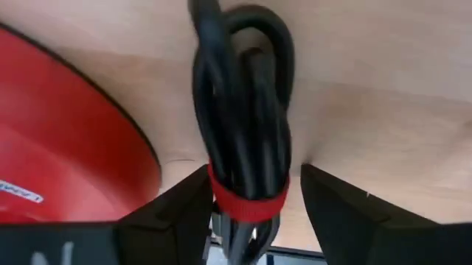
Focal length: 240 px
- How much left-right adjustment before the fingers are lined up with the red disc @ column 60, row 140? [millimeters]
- Left by 72 millimeters.
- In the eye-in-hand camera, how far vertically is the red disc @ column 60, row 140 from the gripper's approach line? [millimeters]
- Up by 25 millimeters.
